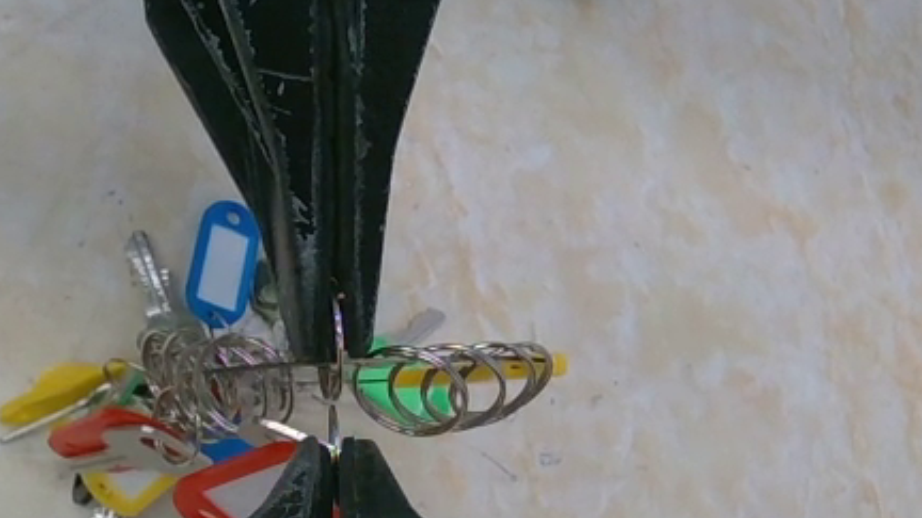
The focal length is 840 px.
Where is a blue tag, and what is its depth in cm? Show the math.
Pixel: (220, 282)
Opposite edges: (192, 256), (252, 271)
Size in the image = √((252 - 192)² + (271 - 256)²) = 62 px
Physical size ≈ 2.1 cm
Distance from the camera = focal length × physical size / size in the image = 840 × 2.1 / 62 = 28.5 cm
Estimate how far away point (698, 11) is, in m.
0.46
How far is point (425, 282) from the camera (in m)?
0.34
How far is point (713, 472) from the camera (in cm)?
39.0
